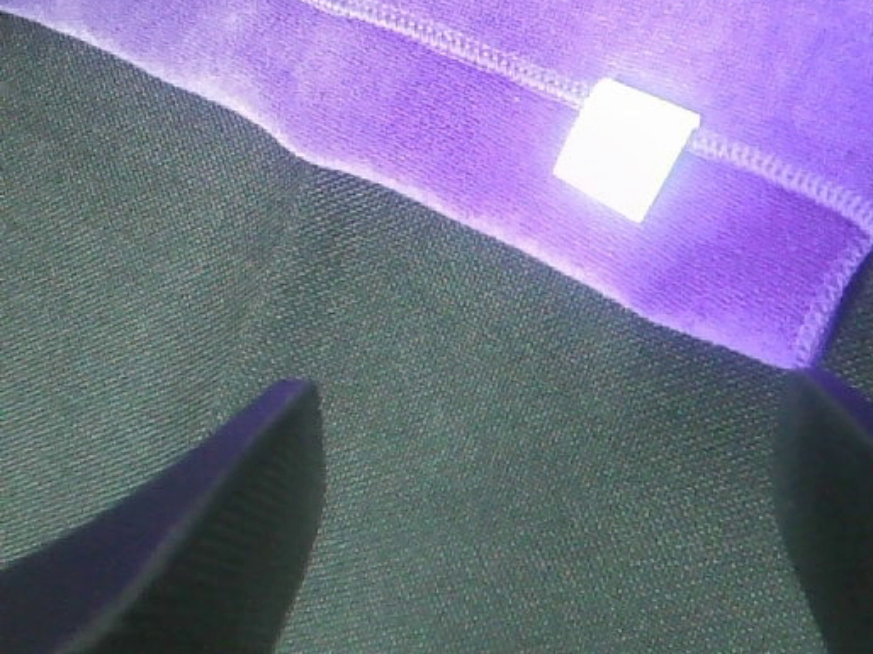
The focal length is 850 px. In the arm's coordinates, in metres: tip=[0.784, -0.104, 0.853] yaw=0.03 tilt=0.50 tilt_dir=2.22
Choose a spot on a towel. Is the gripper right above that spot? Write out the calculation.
Towel: pixel (425, 60)
Spot straight below the gripper: (660, 349)
Gap right in the picture ≈ -0.060 m
Gap up in the picture ≈ 0.077 m
Picture right, in the arm's axes = (cos(yaw), sin(yaw)) = (cos(0.03), sin(0.03)) = (1.000, 0.030)
Picture up, in the arm's axes = (-sin(yaw), cos(yaw)) = (-0.030, 1.000)
Move = gap right × picture right + gap up × picture up = -0.060 × (1.000, 0.030) + 0.077 × (-0.030, 1.000) = (-0.062, 0.075) m
New position = tip + move = (0.784, -0.104) + (-0.062, 0.075) = (0.722, -0.029) m
Distance to move = √((-0.062)² + 0.075²) = 0.097 m
Lined up (within 0.02 m)? 0.097 ≥ 0.02, so no
